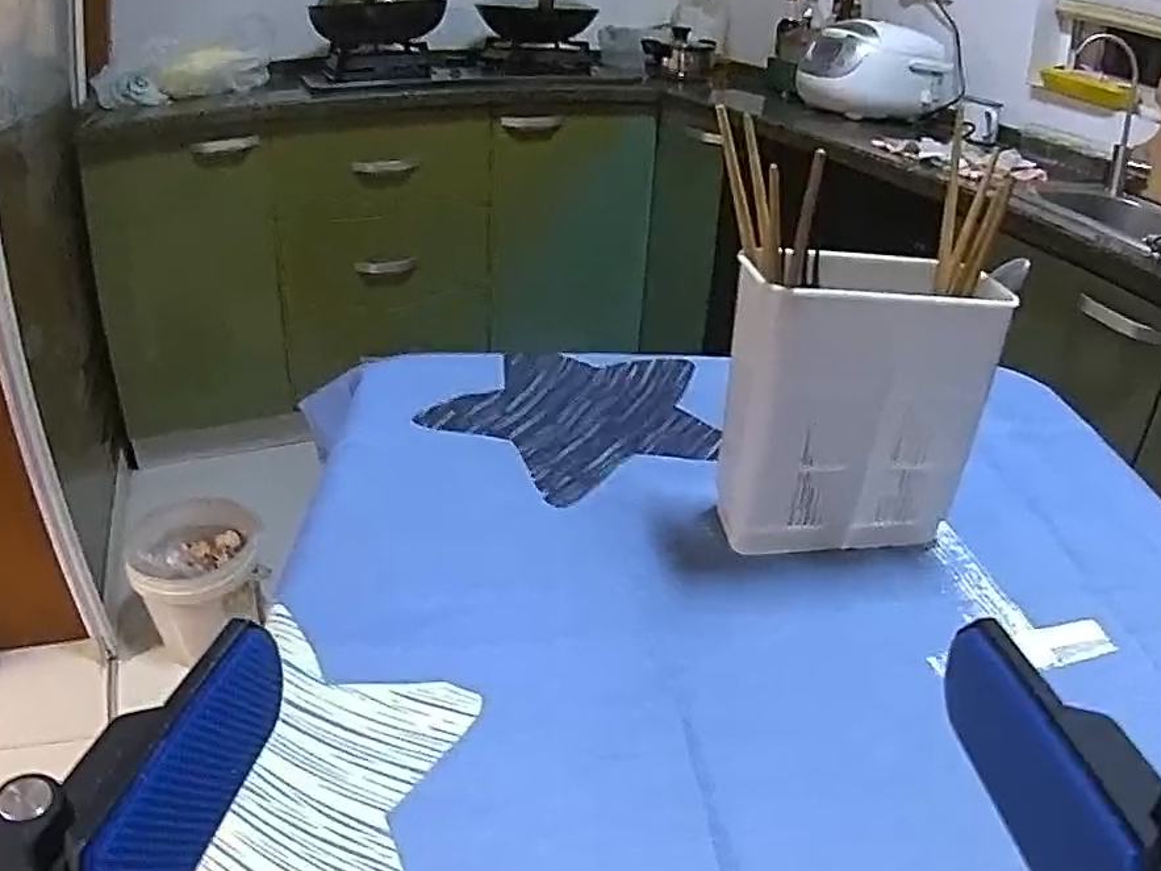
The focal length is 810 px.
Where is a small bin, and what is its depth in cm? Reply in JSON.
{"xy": [857, 380], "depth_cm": 39.2}
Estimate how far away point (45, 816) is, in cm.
6.0
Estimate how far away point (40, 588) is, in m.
1.083
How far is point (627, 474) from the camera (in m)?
0.509
